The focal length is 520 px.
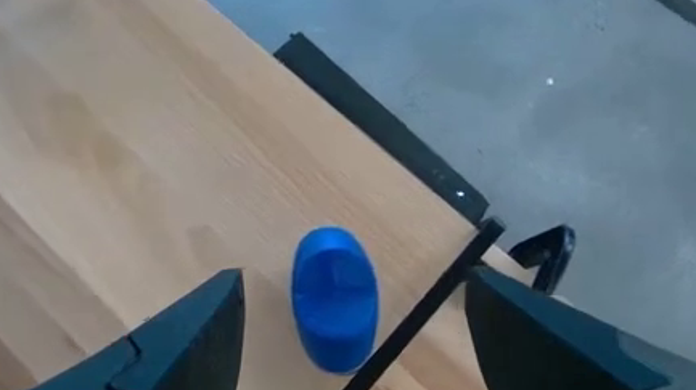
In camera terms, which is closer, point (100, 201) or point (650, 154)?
point (100, 201)

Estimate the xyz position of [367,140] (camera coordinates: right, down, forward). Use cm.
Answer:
(1.2, -3.7, 35.5)

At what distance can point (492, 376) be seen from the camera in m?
0.096

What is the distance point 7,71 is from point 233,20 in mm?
1251

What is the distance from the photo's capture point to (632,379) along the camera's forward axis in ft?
0.211

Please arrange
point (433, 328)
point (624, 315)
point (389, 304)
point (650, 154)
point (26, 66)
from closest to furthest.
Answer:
point (389, 304) < point (26, 66) < point (433, 328) < point (624, 315) < point (650, 154)

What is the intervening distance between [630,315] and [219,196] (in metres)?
1.351

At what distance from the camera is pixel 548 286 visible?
447mm

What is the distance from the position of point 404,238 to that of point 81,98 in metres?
0.241

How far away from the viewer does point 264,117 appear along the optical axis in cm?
35.5

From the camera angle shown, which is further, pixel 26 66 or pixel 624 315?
pixel 624 315

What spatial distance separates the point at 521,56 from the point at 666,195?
1.813 feet

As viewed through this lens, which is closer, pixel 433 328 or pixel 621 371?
pixel 621 371

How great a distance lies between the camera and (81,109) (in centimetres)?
34.6

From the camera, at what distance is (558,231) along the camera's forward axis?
0.480 meters

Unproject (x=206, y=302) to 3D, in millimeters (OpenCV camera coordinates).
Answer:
(-24, 18, 85)

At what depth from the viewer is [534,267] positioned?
1.620 ft

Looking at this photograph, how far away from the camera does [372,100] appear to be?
0.955 m

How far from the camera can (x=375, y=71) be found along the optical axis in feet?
4.955

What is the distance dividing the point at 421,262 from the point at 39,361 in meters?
0.352

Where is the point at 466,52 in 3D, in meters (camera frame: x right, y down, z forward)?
(0.345, -0.419, 1.551)

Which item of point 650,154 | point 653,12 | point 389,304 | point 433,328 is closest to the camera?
point 389,304

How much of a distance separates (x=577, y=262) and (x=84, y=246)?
1.335 meters
